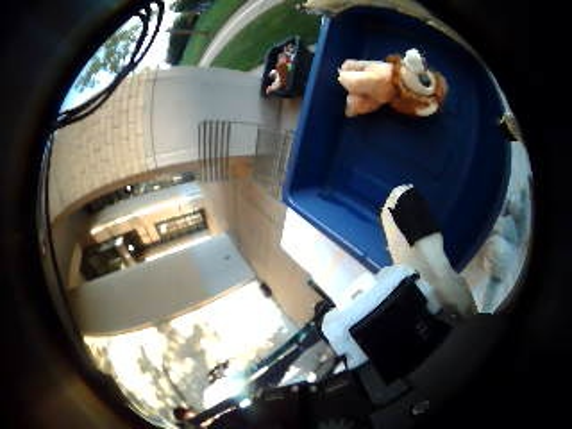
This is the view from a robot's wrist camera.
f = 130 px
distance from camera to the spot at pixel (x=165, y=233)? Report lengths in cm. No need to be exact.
It's 390 cm away.
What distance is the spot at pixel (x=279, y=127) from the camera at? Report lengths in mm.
The camera is 1297 mm from the spot at pixel (x=279, y=127).
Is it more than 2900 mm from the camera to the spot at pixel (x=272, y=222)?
No.
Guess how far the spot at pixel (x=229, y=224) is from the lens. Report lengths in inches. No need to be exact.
I'd say 143 in.
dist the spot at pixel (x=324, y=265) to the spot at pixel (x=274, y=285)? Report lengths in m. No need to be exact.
Approximately 2.59 m.
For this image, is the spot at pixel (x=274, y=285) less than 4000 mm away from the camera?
Yes.
